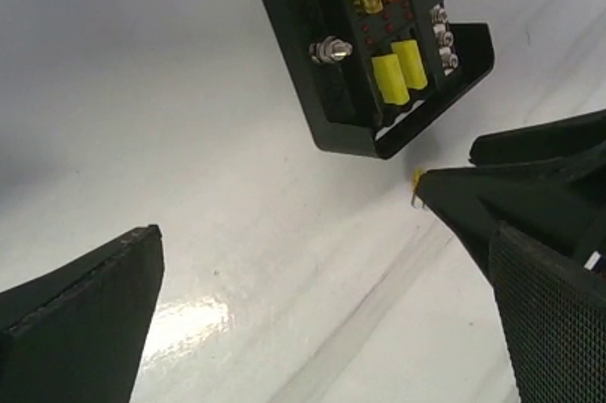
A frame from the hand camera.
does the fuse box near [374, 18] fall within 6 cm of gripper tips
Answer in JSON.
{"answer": false}
